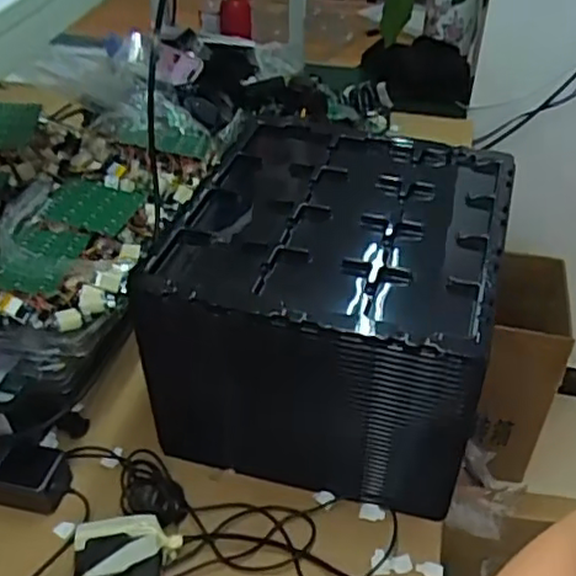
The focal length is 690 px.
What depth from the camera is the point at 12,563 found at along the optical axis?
2.306ft

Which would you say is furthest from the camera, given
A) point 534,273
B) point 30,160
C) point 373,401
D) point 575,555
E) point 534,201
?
point 534,273

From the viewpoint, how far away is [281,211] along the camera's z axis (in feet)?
2.438

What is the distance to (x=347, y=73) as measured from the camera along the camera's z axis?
5.026ft

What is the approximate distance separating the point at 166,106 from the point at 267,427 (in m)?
0.584

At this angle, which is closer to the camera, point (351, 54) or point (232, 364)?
point (232, 364)

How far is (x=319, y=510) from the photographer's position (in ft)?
2.395

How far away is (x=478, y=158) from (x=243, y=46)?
2.266ft

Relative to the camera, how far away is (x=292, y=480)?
0.754 meters

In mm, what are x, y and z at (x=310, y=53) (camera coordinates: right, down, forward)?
(54, -530, 1609)

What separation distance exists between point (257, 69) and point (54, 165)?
0.581 meters

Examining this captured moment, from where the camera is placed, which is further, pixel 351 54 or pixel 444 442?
pixel 351 54

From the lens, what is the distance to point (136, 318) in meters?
0.672

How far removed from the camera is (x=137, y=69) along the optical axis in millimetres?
1120

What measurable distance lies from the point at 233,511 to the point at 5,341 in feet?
0.956

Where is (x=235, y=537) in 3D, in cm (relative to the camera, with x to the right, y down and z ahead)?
(-5.3, 25.5, 70.1)

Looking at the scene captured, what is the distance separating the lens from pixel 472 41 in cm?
153.4

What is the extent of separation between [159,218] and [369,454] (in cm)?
38.6

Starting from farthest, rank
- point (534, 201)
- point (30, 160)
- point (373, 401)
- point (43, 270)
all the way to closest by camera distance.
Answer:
point (534, 201)
point (30, 160)
point (43, 270)
point (373, 401)

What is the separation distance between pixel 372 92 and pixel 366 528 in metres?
0.897

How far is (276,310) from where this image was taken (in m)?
0.615

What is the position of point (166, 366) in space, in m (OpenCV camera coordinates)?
(-0.121, 0.079, 0.703)

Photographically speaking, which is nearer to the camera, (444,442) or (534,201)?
(444,442)
